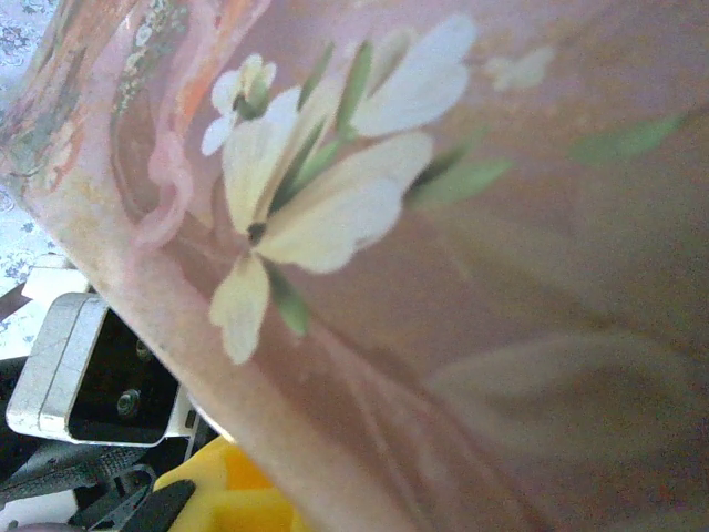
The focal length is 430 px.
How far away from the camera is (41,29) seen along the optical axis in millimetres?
553

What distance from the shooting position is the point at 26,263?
22.92 inches

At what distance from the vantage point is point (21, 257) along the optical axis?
22.77 inches

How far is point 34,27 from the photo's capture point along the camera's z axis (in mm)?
549

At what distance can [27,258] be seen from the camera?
581 millimetres

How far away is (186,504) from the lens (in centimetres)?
5.8
